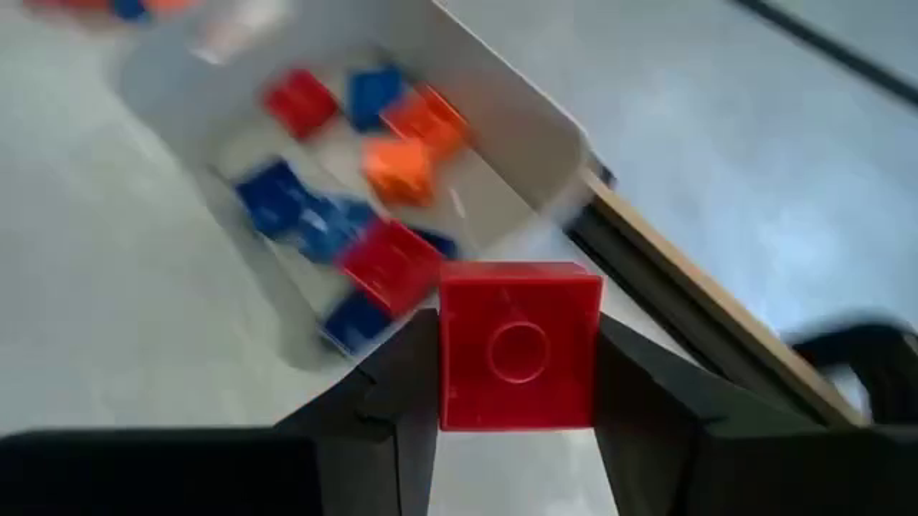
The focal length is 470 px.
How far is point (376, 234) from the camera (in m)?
0.201
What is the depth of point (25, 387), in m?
0.243
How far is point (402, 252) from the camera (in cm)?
19.8
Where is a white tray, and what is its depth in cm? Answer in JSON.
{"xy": [511, 129], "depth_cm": 21.9}
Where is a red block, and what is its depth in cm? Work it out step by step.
Pixel: (518, 346)
Endpoints: (439, 346), (594, 346)
Apparent span = 594 - 439 = 155 px
True span: about 3.0 cm
Depth = focal length * true span / apparent span = 470 * 3.0 / 155 = 9.1 cm
